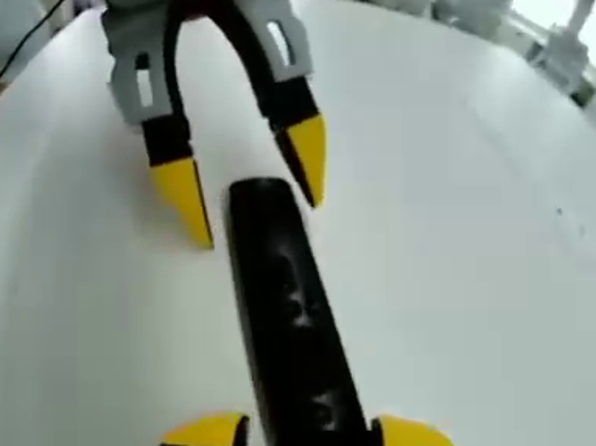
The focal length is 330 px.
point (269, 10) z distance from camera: 0.144 meters.
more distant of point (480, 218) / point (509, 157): Point (509, 157).
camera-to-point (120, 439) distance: 0.108 meters.
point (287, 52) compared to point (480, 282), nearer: Point (287, 52).
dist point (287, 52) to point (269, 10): 0.025 meters.
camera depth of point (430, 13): 1.819 meters.
